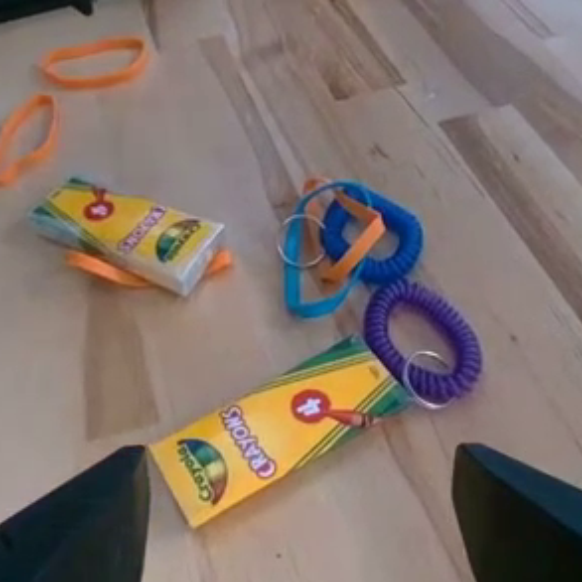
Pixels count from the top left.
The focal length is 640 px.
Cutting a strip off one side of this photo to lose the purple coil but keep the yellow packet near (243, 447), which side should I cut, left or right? right
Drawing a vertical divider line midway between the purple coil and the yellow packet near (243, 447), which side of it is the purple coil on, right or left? right
